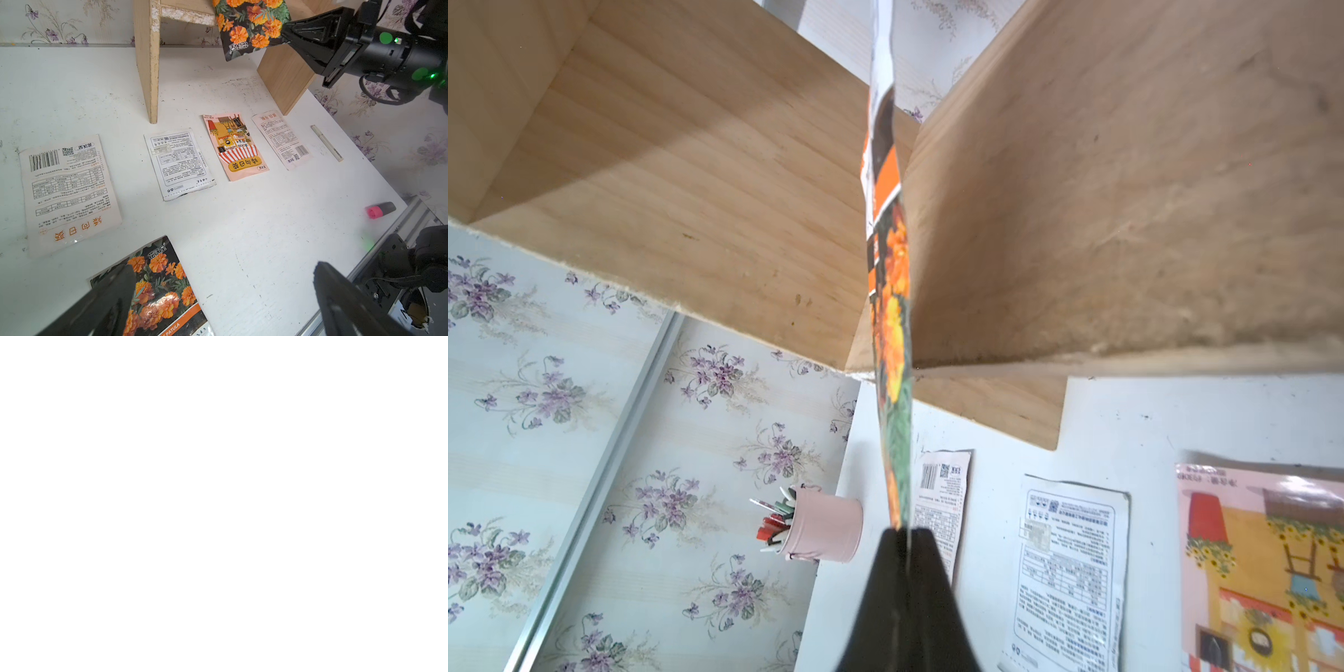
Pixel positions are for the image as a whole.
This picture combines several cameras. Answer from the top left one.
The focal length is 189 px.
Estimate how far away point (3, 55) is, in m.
0.379
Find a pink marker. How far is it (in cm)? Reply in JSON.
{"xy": [380, 209], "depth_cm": 48.8}
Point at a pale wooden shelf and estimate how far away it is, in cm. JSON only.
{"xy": [148, 72], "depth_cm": 32.6}
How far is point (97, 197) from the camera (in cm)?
30.7
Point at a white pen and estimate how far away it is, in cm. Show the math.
Position in the image: (327, 142)
Endpoints: (312, 125), (341, 161)
Span in pixels = √((341 − 312)² + (161 − 125)²) = 46 px
Physical span ≈ 13.3 cm
Depth = focal length × physical span / span in pixels = 189 × 13.3 / 46 = 54.6 cm
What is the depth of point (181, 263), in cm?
30.2
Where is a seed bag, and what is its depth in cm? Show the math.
Position in the image: (250, 25)
Endpoints: (219, 30), (290, 13)
Span in pixels = √((290 − 219)² + (30 − 13)²) = 73 px
Physical span ≈ 10.4 cm
Depth = focal length × physical span / span in pixels = 189 × 10.4 / 73 = 26.9 cm
